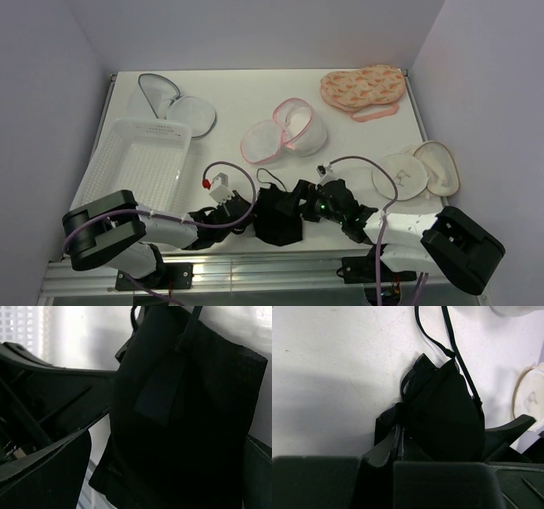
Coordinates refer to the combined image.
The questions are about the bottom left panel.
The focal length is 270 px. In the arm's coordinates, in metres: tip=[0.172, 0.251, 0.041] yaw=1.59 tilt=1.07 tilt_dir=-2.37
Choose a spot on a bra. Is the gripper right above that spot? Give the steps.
Bra: pixel (178, 418)
Going straight down, the gripper lands at: (160, 436)
Offset right in the picture ≈ 0.010 m
Offset up in the picture ≈ 0.012 m
Picture right, in the arm's axes = (cos(yaw), sin(yaw)) = (cos(1.59), sin(1.59)) = (-0.019, 1.000)
Picture up, in the arm's axes = (-sin(yaw), cos(yaw)) = (-1.000, -0.019)
Move = offset right × picture right + offset up × picture up = 0.010 × (-0.019, 1.000) + 0.012 × (-1.000, -0.019) = (-0.012, 0.010) m
Target = tip + move = (0.172, 0.251) + (-0.012, 0.010) = (0.160, 0.261) m
Length of the move = √((-0.012)² + 0.010²) = 0.016 m
Lined up (within 0.02 m)? 0.016 < 0.02, so yes
